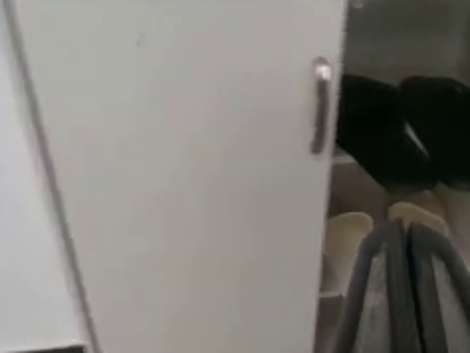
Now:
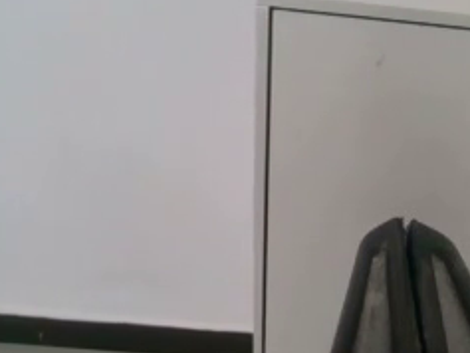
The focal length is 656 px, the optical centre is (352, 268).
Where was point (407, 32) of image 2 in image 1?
[162, 7]
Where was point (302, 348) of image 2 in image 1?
[138, 346]
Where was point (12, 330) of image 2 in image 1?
out of view
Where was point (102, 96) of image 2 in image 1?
out of view
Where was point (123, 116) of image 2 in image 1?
out of view
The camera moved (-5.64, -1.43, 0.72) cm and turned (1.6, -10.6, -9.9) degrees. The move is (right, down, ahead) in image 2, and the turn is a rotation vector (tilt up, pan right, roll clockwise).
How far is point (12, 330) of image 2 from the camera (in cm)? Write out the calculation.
Same point in image 1: out of view, so can't triangulate
Estimated depth ≈ 113.8 cm
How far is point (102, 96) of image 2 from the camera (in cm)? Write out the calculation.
Same point in image 1: out of view, so can't triangulate
Estimated depth ≈ 84.0 cm
